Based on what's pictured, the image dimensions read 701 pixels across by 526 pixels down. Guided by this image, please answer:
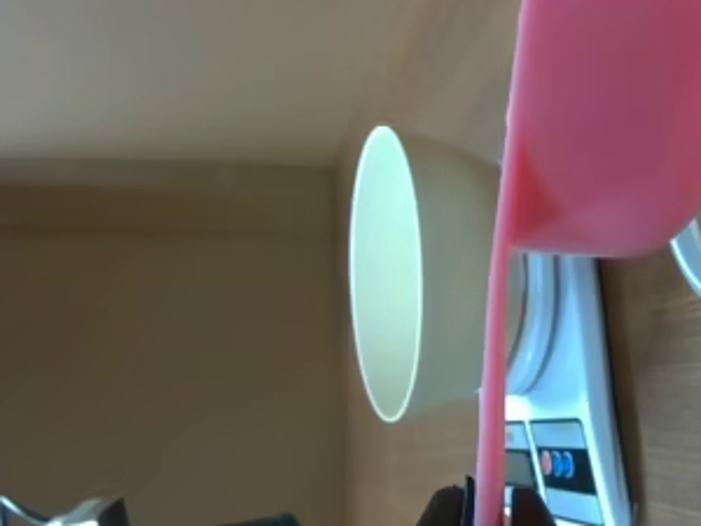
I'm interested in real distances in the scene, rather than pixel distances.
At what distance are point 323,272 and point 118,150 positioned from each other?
0.34 meters

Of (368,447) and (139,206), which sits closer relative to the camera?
(368,447)

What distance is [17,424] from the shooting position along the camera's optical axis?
1.14 metres

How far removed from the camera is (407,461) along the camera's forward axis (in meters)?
0.80

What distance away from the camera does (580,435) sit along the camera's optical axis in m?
0.37

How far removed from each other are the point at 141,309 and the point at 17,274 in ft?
0.55

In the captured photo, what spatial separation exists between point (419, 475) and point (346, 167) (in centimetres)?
51.0

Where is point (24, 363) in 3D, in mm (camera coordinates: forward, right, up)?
(1147, -441, -138)

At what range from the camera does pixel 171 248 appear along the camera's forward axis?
1.19m

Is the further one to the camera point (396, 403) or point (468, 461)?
point (468, 461)

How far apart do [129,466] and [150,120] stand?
0.49 metres

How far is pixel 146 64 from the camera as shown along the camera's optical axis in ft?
2.96

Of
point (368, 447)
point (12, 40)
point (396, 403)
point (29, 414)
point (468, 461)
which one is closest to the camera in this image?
point (396, 403)

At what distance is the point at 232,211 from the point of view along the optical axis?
1.21 meters

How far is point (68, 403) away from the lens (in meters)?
1.15

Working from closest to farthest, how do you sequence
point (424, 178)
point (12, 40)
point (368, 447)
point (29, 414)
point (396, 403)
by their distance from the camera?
point (424, 178) → point (396, 403) → point (12, 40) → point (368, 447) → point (29, 414)

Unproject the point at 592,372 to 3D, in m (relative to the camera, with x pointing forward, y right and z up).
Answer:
(0.365, 0.121, -0.055)

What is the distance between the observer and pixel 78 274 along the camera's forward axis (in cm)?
117.0

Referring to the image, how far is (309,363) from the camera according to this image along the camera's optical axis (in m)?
1.21

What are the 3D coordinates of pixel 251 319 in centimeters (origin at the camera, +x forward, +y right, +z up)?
(119.9, -14.3, -8.4)

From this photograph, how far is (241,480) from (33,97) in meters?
0.59

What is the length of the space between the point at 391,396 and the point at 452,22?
0.33m

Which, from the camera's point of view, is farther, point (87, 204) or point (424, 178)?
point (87, 204)
